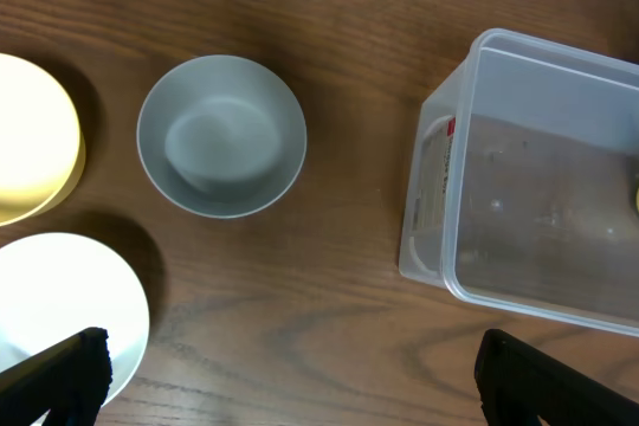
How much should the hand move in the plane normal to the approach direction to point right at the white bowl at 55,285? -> Left: 17.3 cm and down: 10.2 cm.
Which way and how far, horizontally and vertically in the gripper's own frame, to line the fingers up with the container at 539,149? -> Right: 23.9 cm and down: 3.2 cm.
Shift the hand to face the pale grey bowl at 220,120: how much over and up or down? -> Left: 5.5 cm and up: 0.1 cm.
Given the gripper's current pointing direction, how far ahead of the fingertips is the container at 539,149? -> ~28.2 cm.
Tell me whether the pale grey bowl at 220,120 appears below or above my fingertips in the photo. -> Above.
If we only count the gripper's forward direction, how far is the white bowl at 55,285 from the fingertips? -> ~16.1 cm.
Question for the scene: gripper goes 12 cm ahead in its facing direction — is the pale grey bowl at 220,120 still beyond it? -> Yes.
